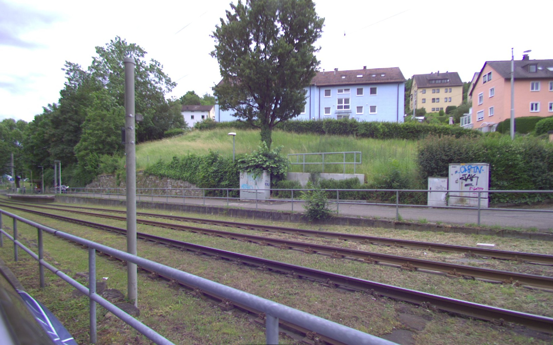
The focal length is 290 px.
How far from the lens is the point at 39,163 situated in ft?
175

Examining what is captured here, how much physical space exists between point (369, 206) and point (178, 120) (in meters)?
50.8

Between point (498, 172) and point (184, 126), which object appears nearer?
point (498, 172)

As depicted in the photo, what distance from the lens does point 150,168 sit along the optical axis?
25663 millimetres

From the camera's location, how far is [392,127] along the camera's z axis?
3127 cm

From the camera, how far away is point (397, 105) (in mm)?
42742

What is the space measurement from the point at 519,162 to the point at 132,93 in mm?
10975

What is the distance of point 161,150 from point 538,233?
28.9m

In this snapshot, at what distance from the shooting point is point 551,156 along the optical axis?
29.3ft

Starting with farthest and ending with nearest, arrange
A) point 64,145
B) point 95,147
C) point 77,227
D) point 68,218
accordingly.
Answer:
1. point 64,145
2. point 95,147
3. point 68,218
4. point 77,227

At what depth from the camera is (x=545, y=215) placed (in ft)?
24.5

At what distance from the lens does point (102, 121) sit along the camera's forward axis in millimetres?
37841

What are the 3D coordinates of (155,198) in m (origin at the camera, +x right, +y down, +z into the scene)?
(-7.90, 1.79, 19.44)

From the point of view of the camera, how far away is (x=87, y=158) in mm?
34831

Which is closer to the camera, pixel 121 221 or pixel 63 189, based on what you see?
pixel 121 221

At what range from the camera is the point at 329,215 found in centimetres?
986

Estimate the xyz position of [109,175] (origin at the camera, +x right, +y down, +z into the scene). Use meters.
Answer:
(-18.32, 0.45, 32.36)

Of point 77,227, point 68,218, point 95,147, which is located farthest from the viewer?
point 95,147

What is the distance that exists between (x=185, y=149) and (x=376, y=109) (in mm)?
29508

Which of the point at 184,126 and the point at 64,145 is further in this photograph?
the point at 184,126

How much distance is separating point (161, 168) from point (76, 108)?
28633mm

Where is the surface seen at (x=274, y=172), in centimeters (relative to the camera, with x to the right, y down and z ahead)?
(10, 7, 1603)

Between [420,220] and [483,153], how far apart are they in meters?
3.83
